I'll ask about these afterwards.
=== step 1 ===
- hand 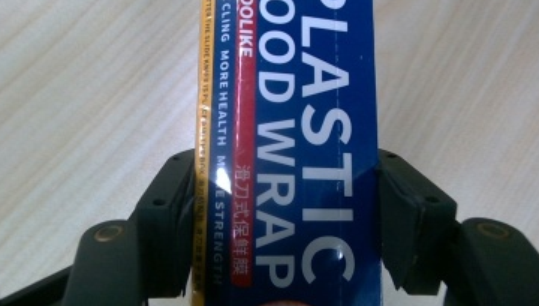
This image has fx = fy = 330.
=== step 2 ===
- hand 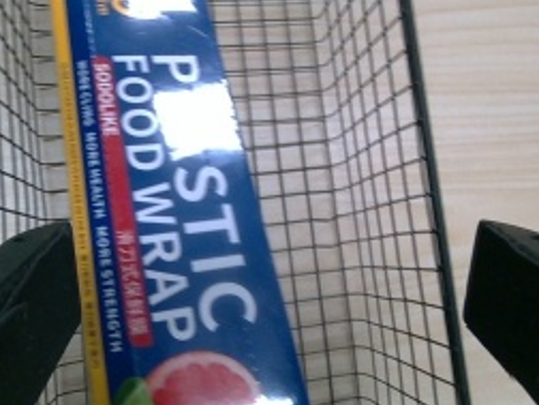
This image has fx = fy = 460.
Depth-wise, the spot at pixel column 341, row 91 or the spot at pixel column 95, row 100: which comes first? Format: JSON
{"value": "spot at pixel column 95, row 100"}
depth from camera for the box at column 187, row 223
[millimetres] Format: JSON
{"value_mm": 120}
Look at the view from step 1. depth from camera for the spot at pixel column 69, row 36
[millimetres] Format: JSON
{"value_mm": 130}
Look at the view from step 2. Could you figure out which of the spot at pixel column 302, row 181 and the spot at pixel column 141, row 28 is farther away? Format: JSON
{"value": "spot at pixel column 302, row 181"}
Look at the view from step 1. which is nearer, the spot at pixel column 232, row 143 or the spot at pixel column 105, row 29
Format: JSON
{"value": "spot at pixel column 232, row 143"}
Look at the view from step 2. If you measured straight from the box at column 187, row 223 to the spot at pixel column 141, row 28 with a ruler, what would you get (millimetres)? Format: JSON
{"value_mm": 67}
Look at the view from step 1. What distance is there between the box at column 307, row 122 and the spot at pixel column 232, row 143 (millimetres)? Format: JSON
{"value_mm": 18}
